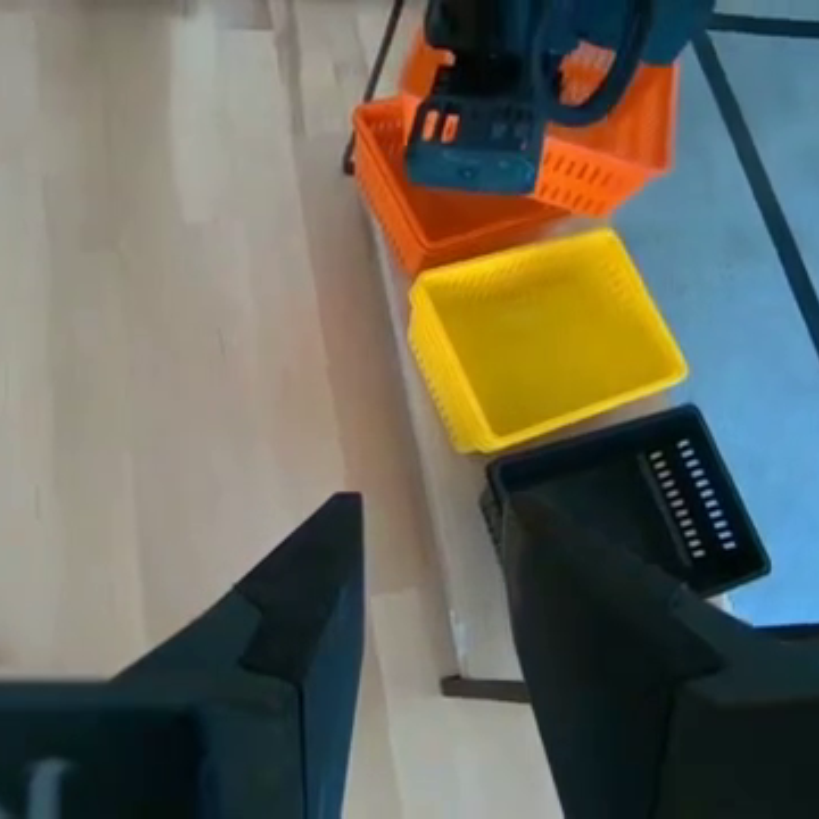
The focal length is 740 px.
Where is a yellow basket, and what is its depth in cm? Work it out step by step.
Location: (547, 342)
Endpoints: (423, 377), (648, 291)
Span in pixels = √((648 − 423)² + (377 − 291)²) = 241 px
Actual span ≈ 16.0 cm
Depth = focal length × actual span / span in pixels = 740 × 16.0 / 241 = 49.1 cm
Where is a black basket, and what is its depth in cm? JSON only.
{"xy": [649, 513], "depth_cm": 49.9}
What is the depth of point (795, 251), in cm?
184.3
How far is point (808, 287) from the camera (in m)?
1.814
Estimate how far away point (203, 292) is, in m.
0.535
